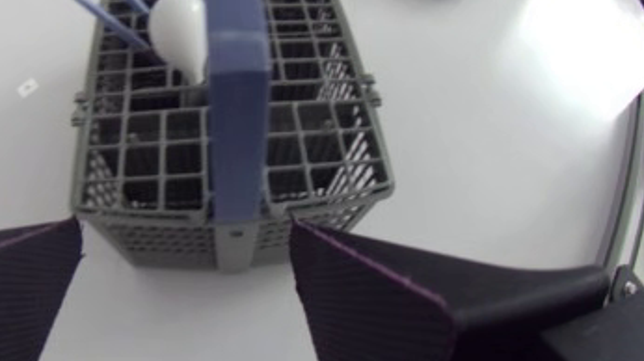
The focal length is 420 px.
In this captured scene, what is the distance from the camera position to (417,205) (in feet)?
1.09

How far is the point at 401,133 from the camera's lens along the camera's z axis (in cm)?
35.8

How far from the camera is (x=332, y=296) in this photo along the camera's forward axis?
0.281 ft

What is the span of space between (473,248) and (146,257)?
9.73 inches

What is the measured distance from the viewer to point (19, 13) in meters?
0.34

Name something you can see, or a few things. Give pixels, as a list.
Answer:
- basket (224, 136)

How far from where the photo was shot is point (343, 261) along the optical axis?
0.08m

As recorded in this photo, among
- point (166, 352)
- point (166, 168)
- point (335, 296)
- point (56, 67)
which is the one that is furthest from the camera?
point (56, 67)

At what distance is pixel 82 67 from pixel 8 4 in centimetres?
15.7

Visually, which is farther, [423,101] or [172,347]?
[423,101]

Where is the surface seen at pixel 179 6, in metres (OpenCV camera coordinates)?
(-0.072, -0.091, 0.196)

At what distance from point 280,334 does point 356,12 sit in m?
0.31

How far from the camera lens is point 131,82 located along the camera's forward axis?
0.20 m

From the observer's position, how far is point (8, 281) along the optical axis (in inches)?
2.38

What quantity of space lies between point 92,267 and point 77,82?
0.17 metres

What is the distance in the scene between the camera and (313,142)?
217 mm

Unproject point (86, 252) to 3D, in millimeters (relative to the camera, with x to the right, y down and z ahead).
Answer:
(-163, 56, 264)
